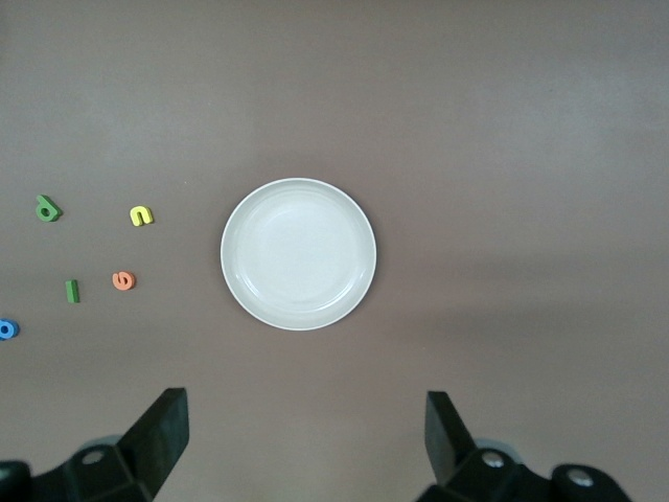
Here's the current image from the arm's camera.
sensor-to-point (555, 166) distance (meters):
0.526
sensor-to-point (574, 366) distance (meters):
0.576
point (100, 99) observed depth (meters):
0.504
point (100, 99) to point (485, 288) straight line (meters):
0.558
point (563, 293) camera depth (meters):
0.557
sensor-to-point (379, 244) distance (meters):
0.542
